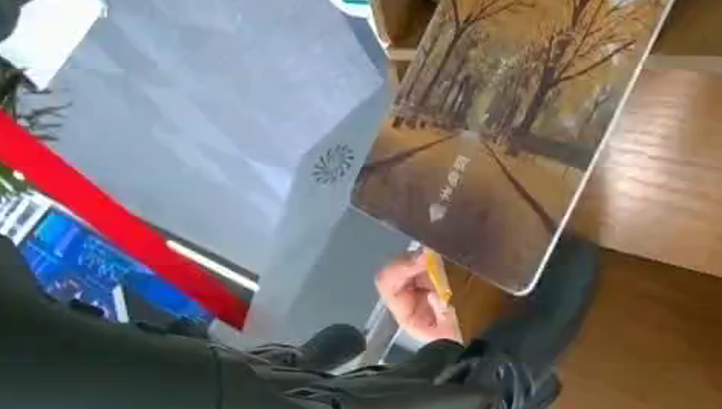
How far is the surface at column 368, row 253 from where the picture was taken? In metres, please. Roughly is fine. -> 1.24 m
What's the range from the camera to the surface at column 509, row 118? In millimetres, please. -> 122 mm
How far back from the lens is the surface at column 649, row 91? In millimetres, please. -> 162 mm
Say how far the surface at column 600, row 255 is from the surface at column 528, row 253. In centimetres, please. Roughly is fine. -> 10 cm
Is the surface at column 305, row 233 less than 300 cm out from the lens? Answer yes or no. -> Yes
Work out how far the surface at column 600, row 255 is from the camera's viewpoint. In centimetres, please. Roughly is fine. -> 20 cm
